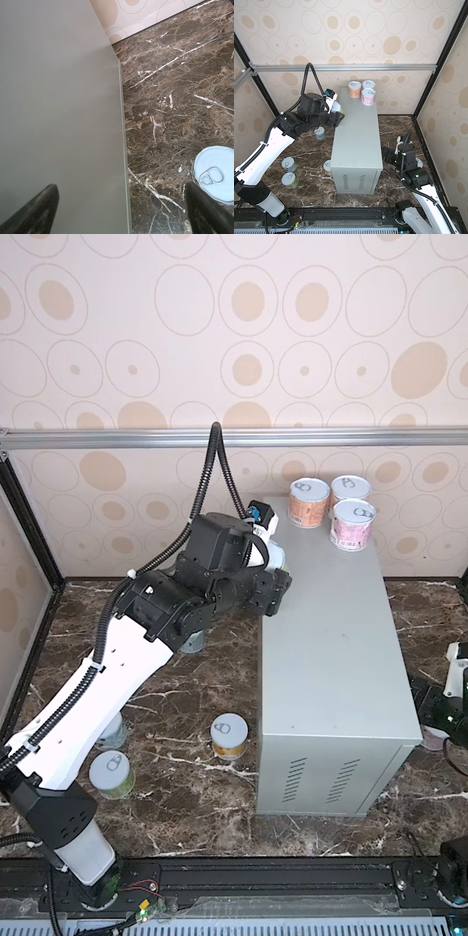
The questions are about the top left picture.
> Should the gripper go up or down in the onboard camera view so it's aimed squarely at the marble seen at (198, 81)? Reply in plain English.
The gripper should go up.
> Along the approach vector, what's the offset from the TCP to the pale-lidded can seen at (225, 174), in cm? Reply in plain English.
7.4 cm ahead.
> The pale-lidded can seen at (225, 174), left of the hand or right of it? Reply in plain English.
Should be right.
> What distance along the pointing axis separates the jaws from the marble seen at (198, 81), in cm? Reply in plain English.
Around 26.7 cm forward.
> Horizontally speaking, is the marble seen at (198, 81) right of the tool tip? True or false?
true
